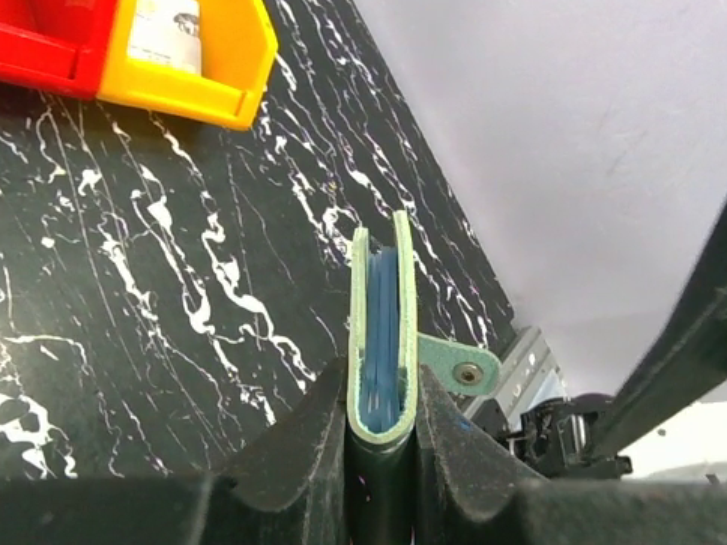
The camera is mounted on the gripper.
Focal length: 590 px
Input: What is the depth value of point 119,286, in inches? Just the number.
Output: 14.1
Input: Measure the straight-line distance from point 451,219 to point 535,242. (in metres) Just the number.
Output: 0.115
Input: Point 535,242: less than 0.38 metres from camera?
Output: no
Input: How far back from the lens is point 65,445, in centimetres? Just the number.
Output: 30.2
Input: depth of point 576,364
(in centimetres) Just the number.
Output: 77.2
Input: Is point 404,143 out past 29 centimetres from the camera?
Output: yes
